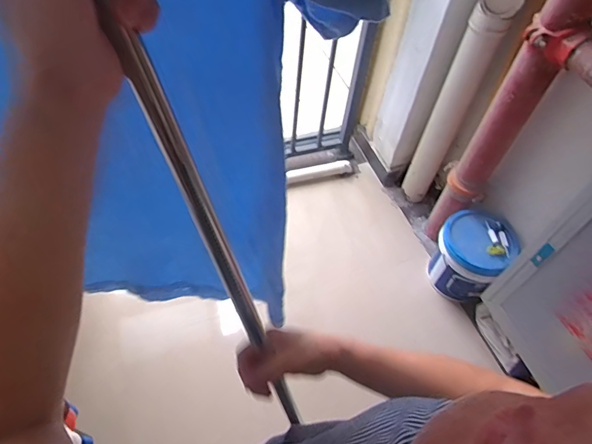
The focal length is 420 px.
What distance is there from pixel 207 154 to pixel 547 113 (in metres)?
1.073

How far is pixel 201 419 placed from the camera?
4.637ft

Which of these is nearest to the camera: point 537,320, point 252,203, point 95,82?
point 95,82

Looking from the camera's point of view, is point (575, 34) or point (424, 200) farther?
point (424, 200)

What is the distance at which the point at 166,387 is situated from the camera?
1.406 metres

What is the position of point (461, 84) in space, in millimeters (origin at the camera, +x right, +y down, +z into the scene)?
(556, -460, 1395)

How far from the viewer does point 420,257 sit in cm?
161.3

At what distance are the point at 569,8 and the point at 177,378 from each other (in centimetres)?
153.4

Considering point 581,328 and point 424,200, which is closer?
point 581,328

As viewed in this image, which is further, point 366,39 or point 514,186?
point 366,39

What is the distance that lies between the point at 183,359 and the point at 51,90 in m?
1.403

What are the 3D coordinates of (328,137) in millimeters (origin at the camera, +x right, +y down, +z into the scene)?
(144, -376, 1856)

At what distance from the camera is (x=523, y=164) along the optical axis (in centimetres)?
128.0

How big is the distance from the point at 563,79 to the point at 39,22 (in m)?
1.178

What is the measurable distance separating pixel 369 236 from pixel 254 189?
4.101 feet

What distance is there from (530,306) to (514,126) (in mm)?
521

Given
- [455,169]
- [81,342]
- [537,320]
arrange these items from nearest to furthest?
[537,320] < [81,342] < [455,169]

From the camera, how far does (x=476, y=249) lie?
1.372 metres

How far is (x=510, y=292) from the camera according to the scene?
121.0 cm

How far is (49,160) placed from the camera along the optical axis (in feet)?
0.749

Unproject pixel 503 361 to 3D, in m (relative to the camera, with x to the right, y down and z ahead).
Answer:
(0.691, 0.464, 1.384)

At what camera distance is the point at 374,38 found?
1562mm

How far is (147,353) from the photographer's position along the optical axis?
4.651ft
